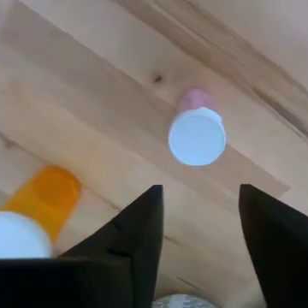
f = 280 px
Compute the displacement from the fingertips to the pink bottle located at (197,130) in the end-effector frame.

0.4 centimetres left / 2.0 centimetres up / 2.4 centimetres forward

